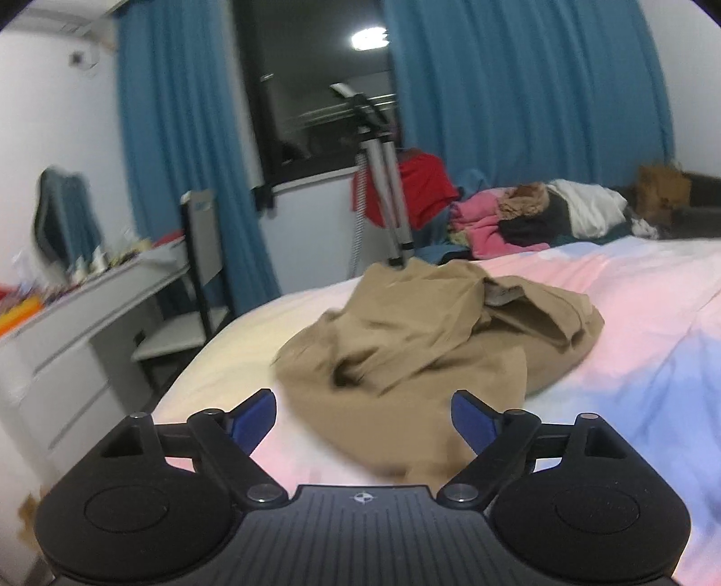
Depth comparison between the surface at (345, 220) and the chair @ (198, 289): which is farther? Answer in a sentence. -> The farther one is the surface at (345, 220).
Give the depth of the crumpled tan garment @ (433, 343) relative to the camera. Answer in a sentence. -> That's 299mm.
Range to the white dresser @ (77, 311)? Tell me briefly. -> Looks like 777mm.
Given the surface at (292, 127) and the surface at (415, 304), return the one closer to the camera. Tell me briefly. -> Closer: the surface at (415, 304)
